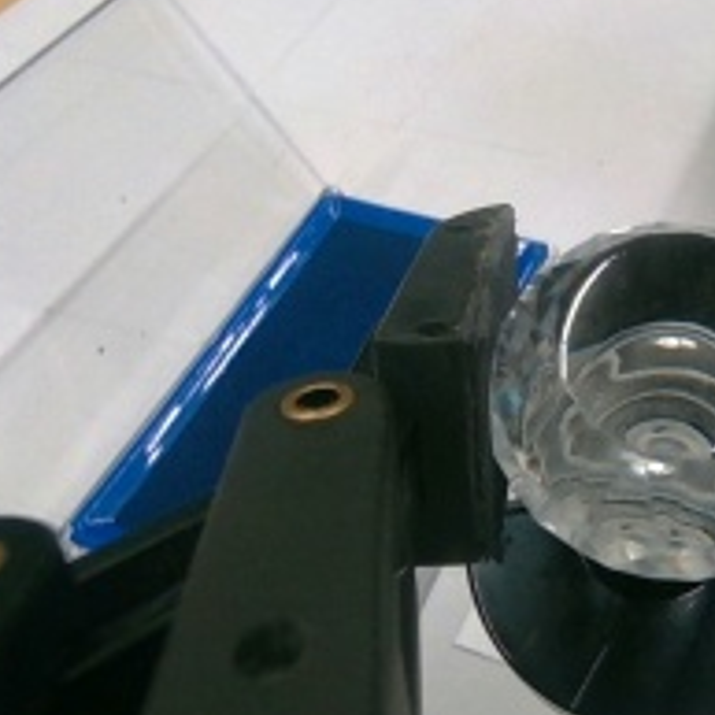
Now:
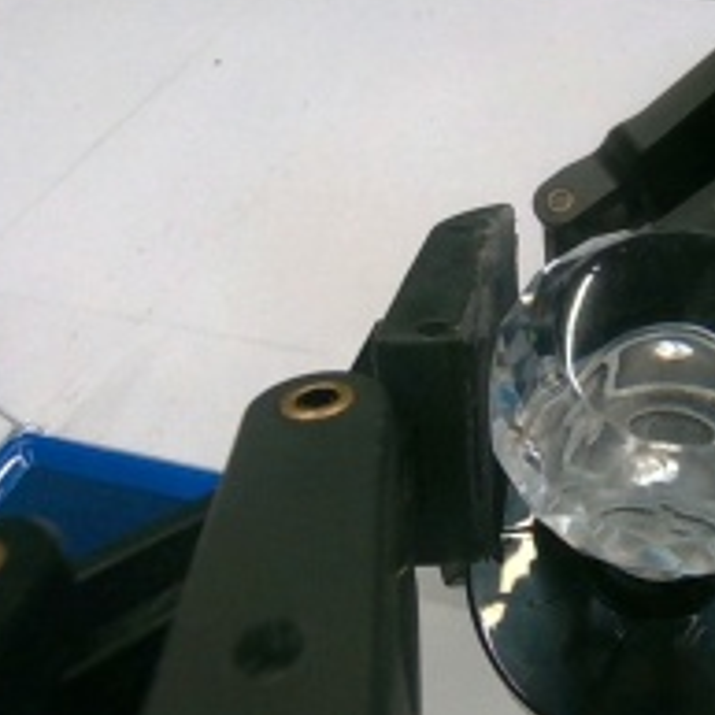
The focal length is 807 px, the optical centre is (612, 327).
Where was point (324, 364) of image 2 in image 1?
[545, 163]
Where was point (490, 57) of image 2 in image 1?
out of view
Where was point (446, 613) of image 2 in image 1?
hidden
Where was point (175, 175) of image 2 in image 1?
[411, 16]
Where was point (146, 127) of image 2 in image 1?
out of view
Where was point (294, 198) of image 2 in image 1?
[510, 35]
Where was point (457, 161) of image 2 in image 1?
[647, 7]
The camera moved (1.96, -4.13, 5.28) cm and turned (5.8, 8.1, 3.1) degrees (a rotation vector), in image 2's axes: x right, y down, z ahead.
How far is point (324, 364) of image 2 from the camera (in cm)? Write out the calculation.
Match in image 1: (545, 163)
Lens distortion: small
Without the rotation = (545, 163) rotated by (-5.8, -8.1, -3.1) degrees = (423, 251)
Parallax in y = 251 − 364 = -113 px
Pixels from centre = 251 − 327 = -76 px
Depth = (focal length × move down − pixels from centre × move ahead) / parallax = (807 × (-4.13) − (-76) × 5.28) / (-113) = (-3332.91 − (-401.28)) / (-113) = -2931.63 / (-113) = 25.9 cm
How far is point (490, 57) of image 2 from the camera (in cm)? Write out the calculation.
Match in image 1: out of view, so can't triangulate
Estimated depth ≈ 38.5 cm
